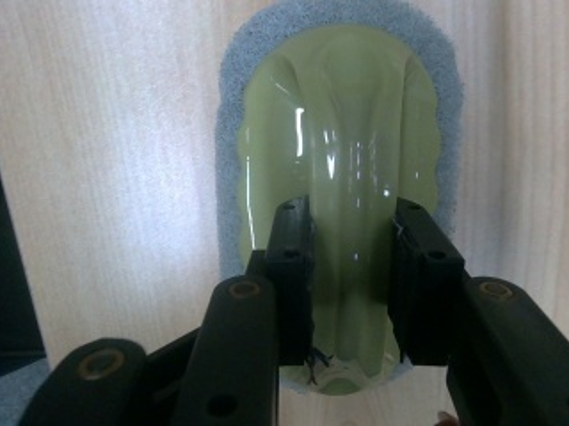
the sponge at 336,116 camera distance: 4 in
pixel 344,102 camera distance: 4 in
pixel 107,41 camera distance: 6 in
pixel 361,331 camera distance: 4 in
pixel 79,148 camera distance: 6 in
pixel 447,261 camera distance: 3 in
